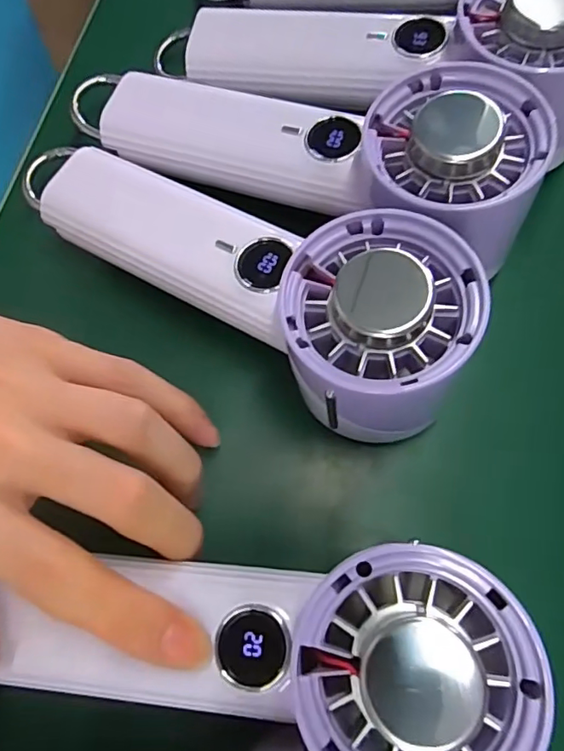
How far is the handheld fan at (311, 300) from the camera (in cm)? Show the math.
Edge pixels: (48, 150), (428, 425)
Actual size ~ 18.0 cm
Apparent size = sqrt((428 - 48)**2 + (425 - 150)**2) = 469 px
Focal length ~ 540 px
Depth = focal length * actual size / apparent size = 540 * 18.0 / 469 = 20.7 cm
